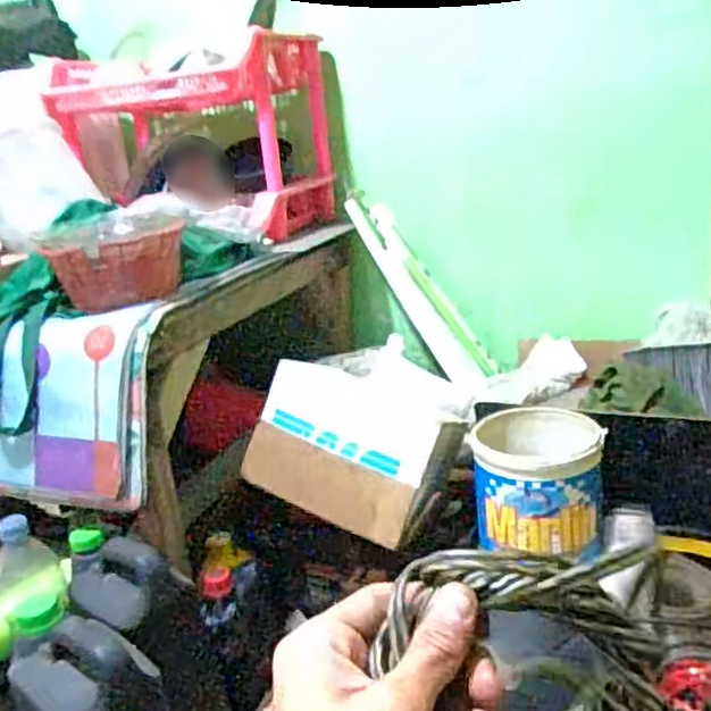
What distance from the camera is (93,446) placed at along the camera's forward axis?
0.90 metres

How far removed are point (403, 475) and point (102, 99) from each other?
827 mm

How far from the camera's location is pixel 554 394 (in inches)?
52.72

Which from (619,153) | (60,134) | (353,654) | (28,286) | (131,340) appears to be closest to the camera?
(353,654)

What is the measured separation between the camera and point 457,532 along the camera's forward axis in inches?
44.30

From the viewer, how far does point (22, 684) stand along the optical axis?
796mm

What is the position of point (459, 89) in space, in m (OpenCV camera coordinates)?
(0.201, -0.515, 1.389)

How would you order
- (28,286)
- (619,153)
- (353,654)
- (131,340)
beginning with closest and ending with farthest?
(353,654) → (131,340) → (28,286) → (619,153)

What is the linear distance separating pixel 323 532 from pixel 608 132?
0.88 m

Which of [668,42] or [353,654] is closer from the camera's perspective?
[353,654]

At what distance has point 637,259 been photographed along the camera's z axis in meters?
1.34

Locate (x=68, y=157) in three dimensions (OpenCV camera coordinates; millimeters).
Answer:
(-485, -335, 1216)

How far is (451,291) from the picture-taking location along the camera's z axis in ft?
4.81

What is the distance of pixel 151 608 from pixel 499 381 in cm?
72.2

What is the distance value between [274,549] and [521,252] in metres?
0.74

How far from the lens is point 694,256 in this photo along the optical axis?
4.235ft

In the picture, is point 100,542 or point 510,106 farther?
point 510,106

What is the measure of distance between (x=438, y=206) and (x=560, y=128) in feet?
0.88

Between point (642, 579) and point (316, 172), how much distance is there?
3.081 ft

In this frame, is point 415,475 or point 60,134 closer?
point 415,475

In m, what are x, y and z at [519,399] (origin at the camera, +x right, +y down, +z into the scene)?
(0.293, 0.078, 1.281)

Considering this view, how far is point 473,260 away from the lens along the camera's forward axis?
1.45m

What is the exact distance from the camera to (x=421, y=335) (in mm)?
1389
